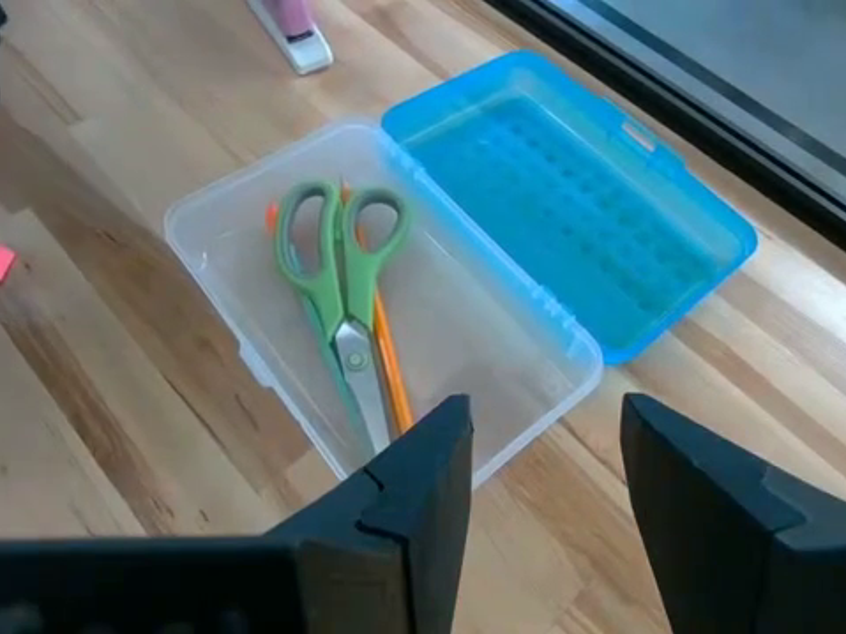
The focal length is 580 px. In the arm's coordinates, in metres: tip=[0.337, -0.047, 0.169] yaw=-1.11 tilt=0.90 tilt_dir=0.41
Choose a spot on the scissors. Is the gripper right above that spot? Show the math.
Scissors: pixel (339, 285)
Spot straight below the gripper: (499, 565)
Gap right in the picture ≈ -0.087 m
Gap up in the picture ≈ 0.133 m
Picture right, in the arm's axes = (cos(yaw), sin(yaw)) = (cos(-1.11), sin(-1.11)) = (0.445, -0.896)
Picture up, in the arm's axes = (-sin(yaw), cos(yaw)) = (0.896, 0.445)
Move = gap right × picture right + gap up × picture up = -0.087 × (0.445, -0.896) + 0.133 × (0.896, 0.445) = (0.080, 0.137) m
Target = tip + move = (0.337, -0.047) + (0.080, 0.137) = (0.417, 0.090) m
Length of the move = √(0.080² + 0.137²) = 0.159 m
Lined up (within 0.02 m)? 0.159 ≥ 0.02, so no
